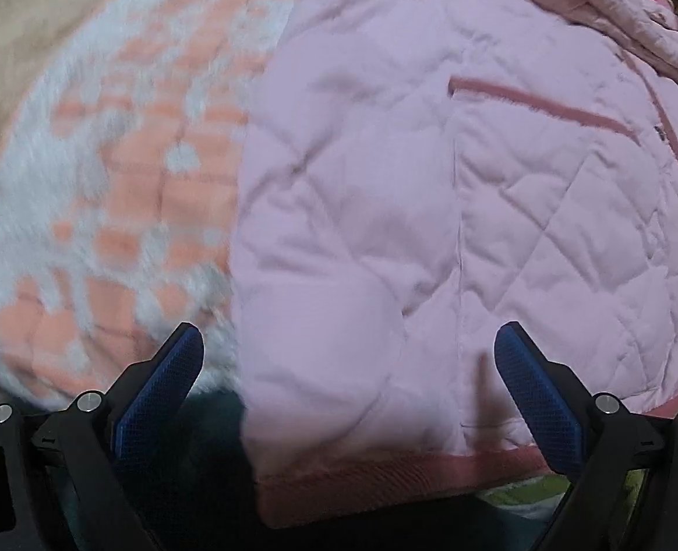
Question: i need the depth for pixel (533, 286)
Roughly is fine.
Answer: 13cm.

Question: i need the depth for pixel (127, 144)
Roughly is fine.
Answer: 14cm.

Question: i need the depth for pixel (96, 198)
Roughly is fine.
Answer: 14cm.

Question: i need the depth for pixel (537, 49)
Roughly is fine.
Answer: 18cm.

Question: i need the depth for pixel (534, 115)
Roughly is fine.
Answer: 15cm.

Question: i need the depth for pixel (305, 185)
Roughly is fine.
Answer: 13cm.

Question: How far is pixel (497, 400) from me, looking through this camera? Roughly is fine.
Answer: 13cm.

